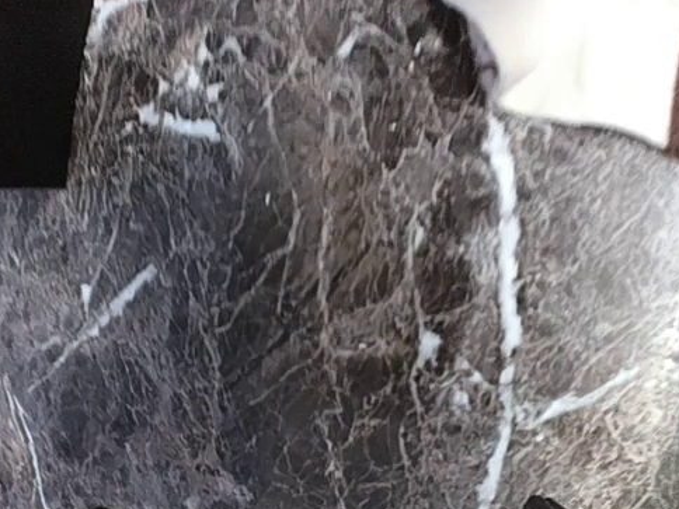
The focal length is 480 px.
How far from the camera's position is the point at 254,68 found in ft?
0.494

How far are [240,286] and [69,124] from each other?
105 mm

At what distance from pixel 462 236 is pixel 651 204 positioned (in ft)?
0.188

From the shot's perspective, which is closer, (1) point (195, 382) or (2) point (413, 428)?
(2) point (413, 428)

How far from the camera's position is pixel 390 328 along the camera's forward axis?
144mm

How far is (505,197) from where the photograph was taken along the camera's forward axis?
0.427 ft

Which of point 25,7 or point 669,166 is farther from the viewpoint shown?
point 25,7

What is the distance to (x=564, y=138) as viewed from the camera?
0.123m

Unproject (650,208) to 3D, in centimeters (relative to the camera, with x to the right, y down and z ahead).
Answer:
(8.8, -1.4, 11.7)

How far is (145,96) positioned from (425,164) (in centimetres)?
10.7

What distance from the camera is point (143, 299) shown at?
6.77 inches

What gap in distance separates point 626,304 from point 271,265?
0.360ft

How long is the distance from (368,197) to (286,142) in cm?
3.2

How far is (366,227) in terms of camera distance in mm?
144

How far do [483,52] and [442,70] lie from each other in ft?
0.044

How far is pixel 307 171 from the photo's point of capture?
0.148 m

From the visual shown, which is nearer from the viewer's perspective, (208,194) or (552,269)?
(552,269)

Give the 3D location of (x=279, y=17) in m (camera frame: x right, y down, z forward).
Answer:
(-0.019, -0.079, 0.146)

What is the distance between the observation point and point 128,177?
0.170m

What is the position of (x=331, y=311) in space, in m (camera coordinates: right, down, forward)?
(-0.002, 0.018, 0.149)

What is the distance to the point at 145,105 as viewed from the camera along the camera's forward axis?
165mm
